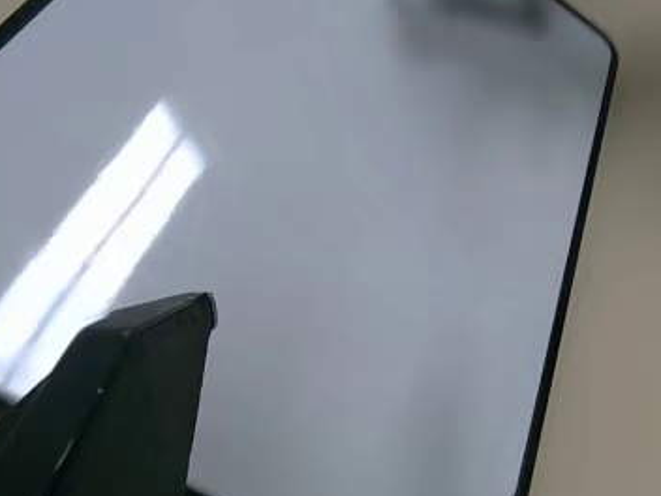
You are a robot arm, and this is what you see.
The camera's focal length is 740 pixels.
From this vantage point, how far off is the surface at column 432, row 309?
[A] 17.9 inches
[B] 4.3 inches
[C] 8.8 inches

C

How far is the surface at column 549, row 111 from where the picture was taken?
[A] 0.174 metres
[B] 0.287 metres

B

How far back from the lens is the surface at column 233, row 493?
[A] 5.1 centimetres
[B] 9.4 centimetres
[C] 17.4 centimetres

C

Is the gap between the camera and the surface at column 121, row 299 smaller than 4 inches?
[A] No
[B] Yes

A

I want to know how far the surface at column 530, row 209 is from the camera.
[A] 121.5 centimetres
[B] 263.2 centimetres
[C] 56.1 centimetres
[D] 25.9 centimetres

D

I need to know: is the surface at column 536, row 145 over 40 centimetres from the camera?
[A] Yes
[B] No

B

